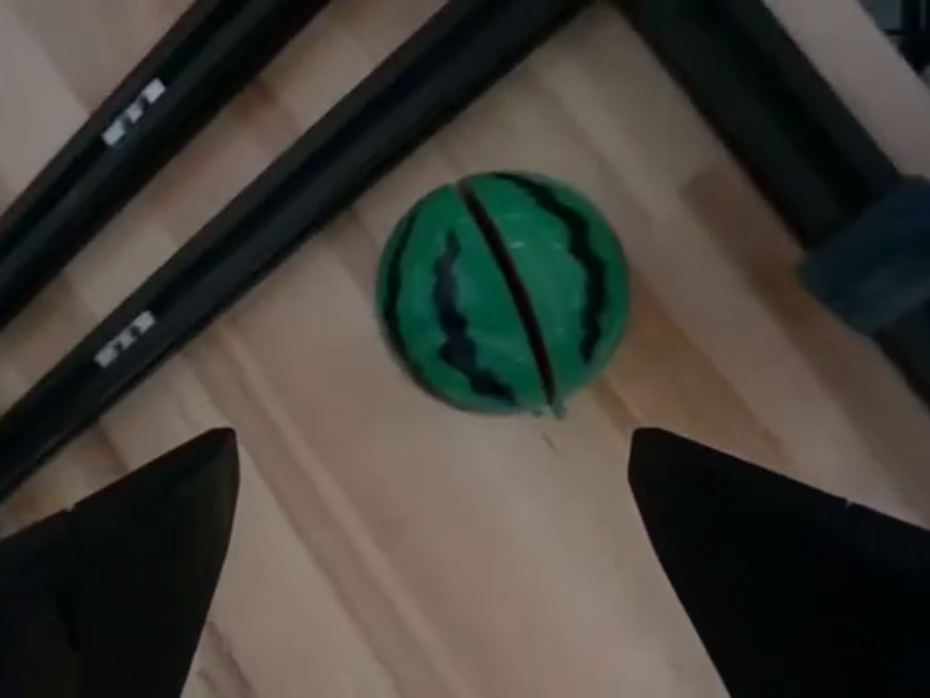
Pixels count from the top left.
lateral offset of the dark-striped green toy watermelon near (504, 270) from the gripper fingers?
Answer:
right: 0.6 inches
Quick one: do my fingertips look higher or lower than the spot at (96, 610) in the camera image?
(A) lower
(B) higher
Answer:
B
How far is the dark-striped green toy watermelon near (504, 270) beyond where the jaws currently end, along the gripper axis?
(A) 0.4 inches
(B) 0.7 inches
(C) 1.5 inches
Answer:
C
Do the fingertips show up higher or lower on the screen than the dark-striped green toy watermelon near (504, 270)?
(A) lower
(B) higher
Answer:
A
